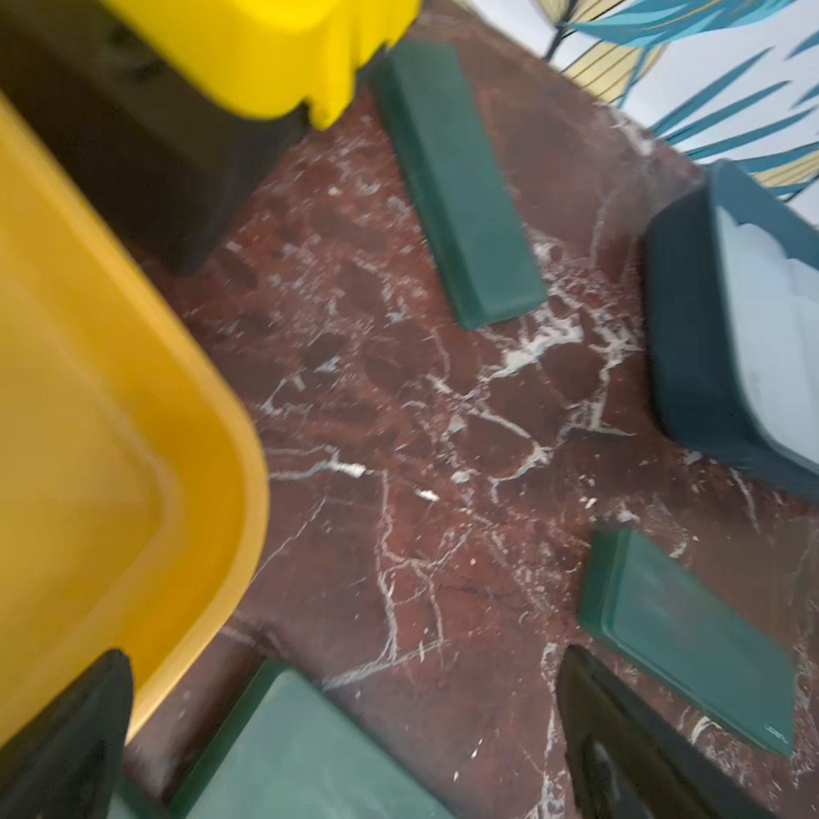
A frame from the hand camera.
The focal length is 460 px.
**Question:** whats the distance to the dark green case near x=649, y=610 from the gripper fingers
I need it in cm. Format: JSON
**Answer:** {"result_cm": 29.9}

